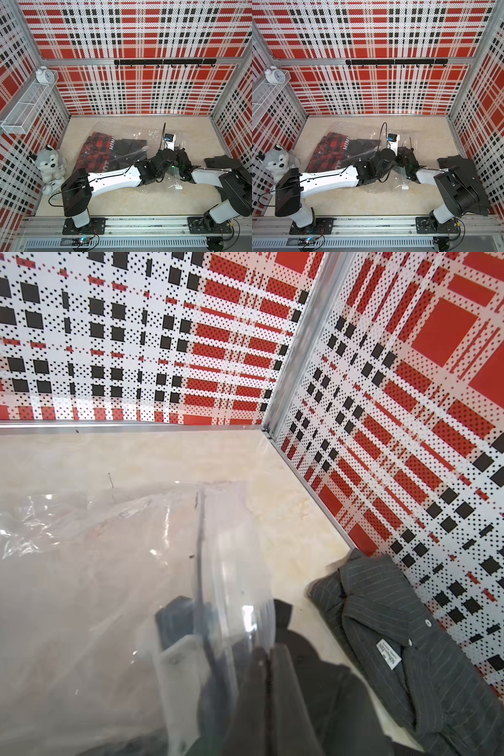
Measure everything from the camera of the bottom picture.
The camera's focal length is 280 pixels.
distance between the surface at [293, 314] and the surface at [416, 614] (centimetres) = 58.4
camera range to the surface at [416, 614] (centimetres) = 45.4
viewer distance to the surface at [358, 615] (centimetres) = 39.8
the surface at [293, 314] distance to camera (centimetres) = 58.0
